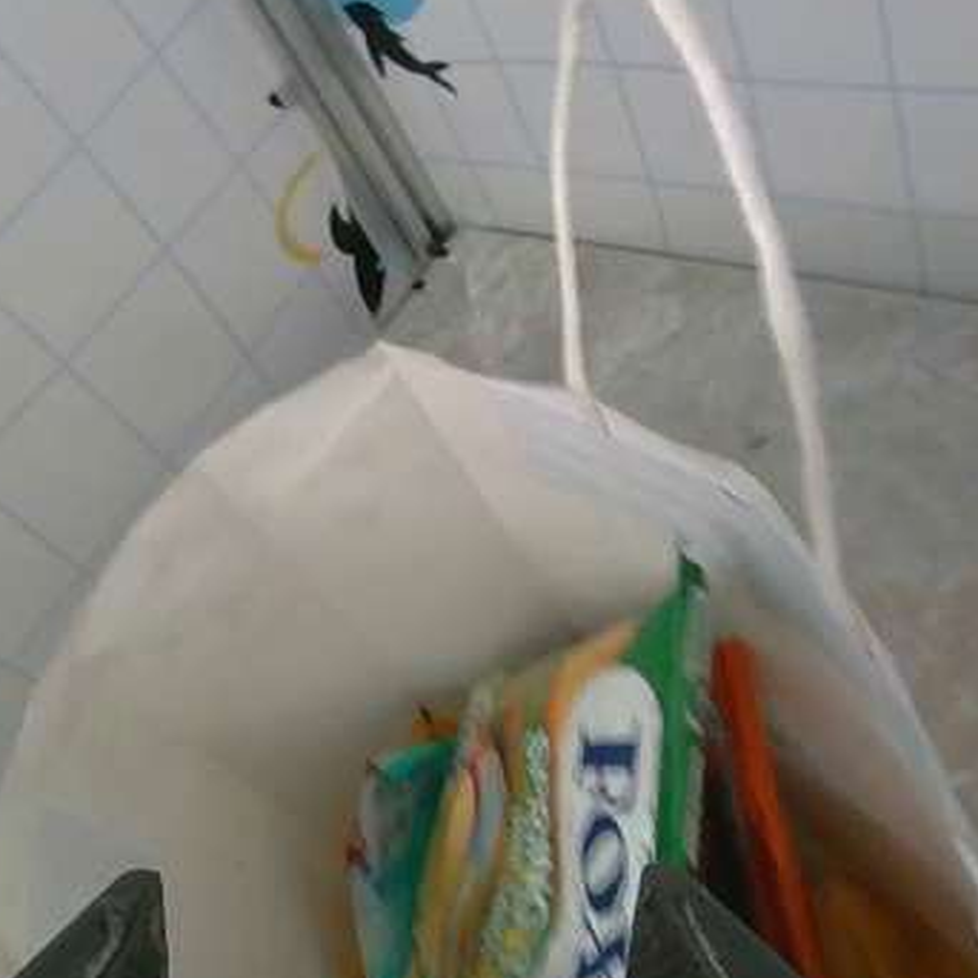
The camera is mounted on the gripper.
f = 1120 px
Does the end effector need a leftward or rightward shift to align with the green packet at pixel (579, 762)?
right
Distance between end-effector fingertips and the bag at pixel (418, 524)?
about 24.8cm
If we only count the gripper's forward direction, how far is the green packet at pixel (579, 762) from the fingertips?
about 12.9cm
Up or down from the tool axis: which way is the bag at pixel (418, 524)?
down
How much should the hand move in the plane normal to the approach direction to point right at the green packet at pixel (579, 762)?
right 4.1cm, then down 8.3cm
